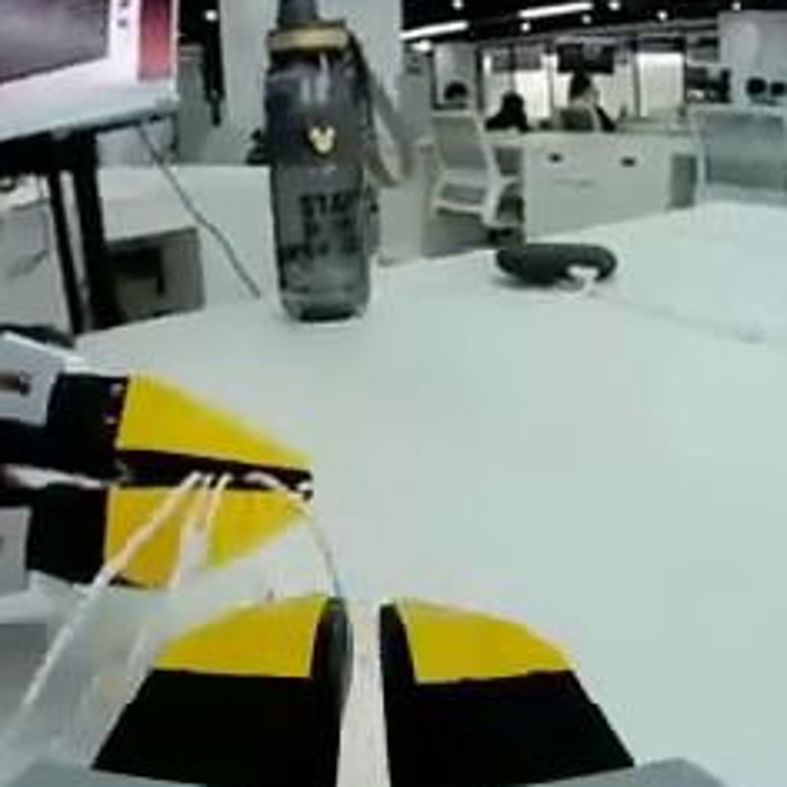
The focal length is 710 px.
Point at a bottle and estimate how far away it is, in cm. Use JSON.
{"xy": [318, 95], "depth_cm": 50.0}
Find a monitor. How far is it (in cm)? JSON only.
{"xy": [58, 21], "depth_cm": 72.8}
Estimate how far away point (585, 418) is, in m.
0.331
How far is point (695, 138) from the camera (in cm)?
235.9
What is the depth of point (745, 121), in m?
2.148
